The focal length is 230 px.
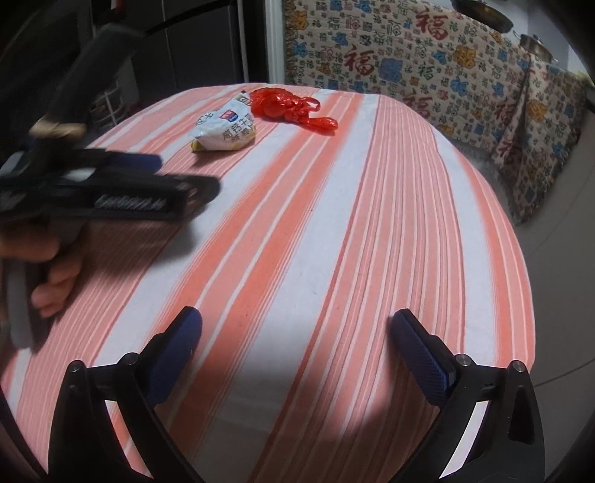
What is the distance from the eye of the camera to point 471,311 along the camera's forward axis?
101 millimetres

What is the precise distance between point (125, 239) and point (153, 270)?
4.6cm

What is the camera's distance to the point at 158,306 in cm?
11.0

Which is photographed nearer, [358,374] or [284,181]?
[358,374]

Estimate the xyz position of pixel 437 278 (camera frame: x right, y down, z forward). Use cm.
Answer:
(8.5, 2.0, 11.7)

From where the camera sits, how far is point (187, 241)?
137 mm

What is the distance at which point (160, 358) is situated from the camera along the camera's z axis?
0.067 m

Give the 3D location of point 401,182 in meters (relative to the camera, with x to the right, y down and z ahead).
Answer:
(0.089, -0.052, 0.171)

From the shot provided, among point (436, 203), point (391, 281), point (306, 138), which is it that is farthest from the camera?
point (306, 138)

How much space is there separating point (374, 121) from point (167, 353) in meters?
0.304

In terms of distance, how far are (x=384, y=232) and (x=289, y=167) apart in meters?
0.095

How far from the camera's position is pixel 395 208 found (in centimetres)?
15.2

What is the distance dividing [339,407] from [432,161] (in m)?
0.225

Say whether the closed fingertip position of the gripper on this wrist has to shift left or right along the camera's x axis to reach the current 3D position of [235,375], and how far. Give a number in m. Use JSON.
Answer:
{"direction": "left", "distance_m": 0.029}

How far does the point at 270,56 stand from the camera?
0.677 m

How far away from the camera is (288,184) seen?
170mm

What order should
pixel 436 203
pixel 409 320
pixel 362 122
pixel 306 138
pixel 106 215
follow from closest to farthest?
1. pixel 106 215
2. pixel 409 320
3. pixel 436 203
4. pixel 306 138
5. pixel 362 122

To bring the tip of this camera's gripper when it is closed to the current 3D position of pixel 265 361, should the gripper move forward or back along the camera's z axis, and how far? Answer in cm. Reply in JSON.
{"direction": "back", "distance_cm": 3.4}

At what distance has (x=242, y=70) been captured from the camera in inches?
30.25

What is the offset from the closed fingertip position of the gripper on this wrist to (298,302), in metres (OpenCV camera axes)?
(0.001, -0.008, -0.016)

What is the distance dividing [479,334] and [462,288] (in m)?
0.031

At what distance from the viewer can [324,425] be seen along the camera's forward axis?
0.077m

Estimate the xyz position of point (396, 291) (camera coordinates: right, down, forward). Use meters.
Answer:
(0.055, 0.025, 0.115)

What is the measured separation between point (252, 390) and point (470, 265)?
148mm

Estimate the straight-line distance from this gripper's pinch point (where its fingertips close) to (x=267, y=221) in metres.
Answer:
0.058

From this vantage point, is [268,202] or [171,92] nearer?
[268,202]

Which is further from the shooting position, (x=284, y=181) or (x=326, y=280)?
(x=284, y=181)
